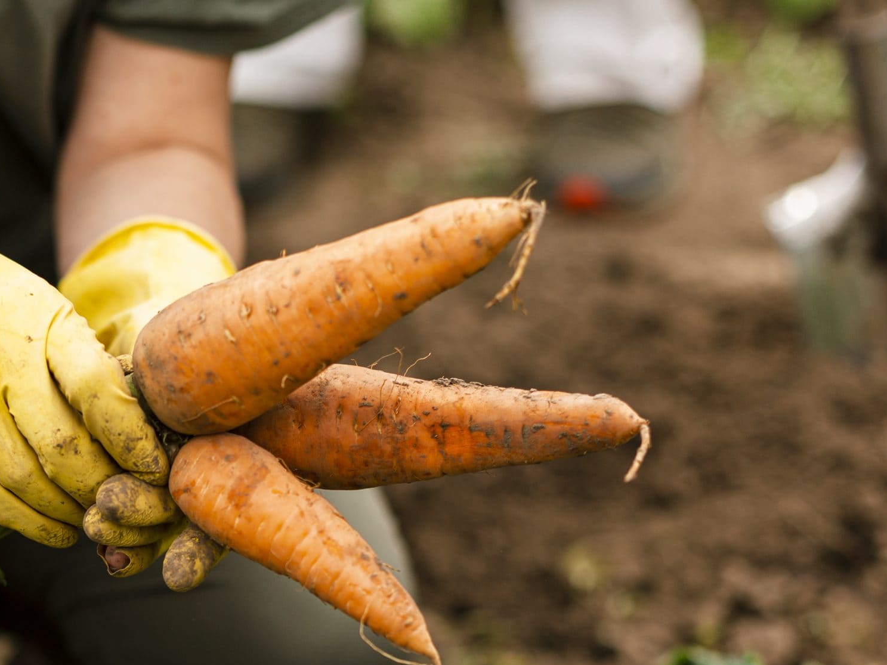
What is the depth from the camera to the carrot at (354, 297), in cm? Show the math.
Opposite edges: (142, 395), (533, 202)
Real size parallel to the image plane ≈ 17.1 cm
Size in pixels = sqrt((533 - 142)^2 + (395 - 202)^2) = 436 px
Focal length ≈ 2510 px
Distance = focal length * real size / size in pixels = 2510 * 17.1 / 436 = 98.4 cm
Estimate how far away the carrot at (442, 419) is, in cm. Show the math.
Opposite edges: (240, 427), (646, 427)
Real size parallel to the image plane ≈ 16.4 cm
Size in pixels = 646 - 240 = 406 px
Distance = focal length * real size / size in pixels = 2510 * 16.4 / 406 = 101.4 cm
